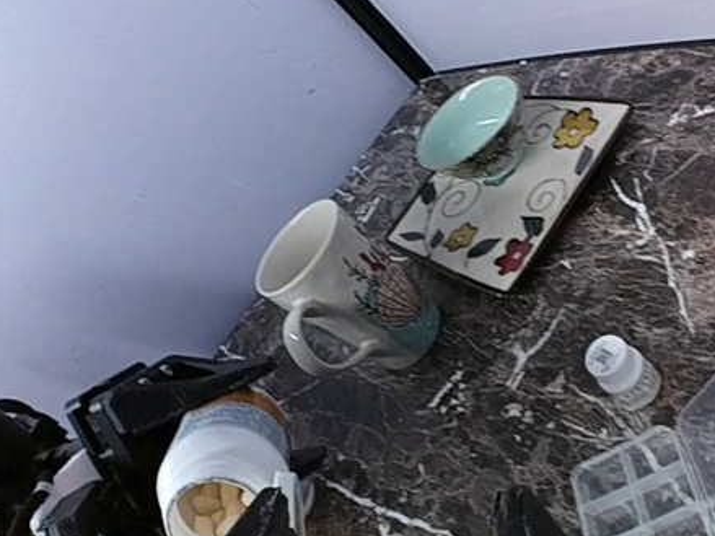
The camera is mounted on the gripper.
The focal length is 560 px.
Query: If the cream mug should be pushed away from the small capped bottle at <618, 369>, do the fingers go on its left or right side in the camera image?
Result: Right.
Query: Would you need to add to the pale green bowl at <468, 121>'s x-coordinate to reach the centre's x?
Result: No.
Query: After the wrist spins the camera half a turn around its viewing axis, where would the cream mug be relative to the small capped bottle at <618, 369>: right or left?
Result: Right.
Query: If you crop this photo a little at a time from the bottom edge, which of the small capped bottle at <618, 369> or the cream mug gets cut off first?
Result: The small capped bottle.
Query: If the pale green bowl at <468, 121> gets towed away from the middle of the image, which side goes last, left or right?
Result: Left.
